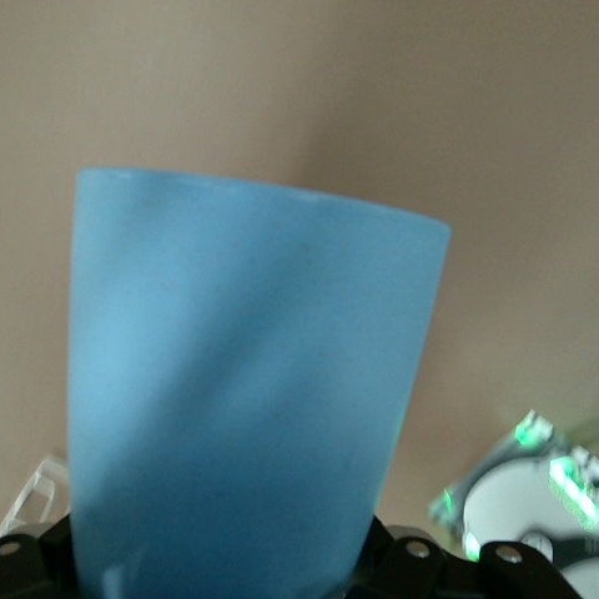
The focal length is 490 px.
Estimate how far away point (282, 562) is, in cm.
9.8
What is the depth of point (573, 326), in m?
0.557
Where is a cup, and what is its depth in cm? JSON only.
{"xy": [245, 399], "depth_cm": 8.9}
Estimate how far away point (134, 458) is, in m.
0.095
